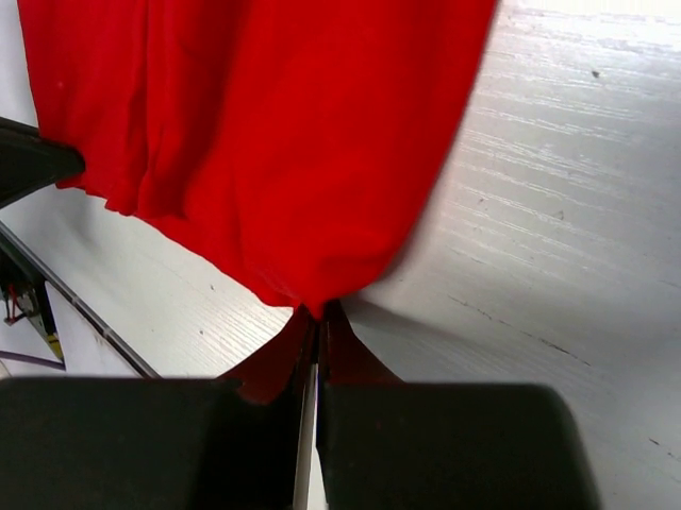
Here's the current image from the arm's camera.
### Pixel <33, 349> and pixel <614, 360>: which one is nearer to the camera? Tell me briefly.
pixel <614, 360>

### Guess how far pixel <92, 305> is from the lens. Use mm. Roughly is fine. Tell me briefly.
Around 322 mm.

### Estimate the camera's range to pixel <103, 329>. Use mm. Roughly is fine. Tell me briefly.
Around 317 mm.

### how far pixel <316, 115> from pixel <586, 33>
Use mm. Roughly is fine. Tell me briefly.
Close to 70 mm.

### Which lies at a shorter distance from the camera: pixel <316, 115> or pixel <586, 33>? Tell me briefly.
Pixel <586, 33> is closest.

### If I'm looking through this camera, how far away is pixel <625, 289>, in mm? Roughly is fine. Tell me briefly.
About 91 mm.

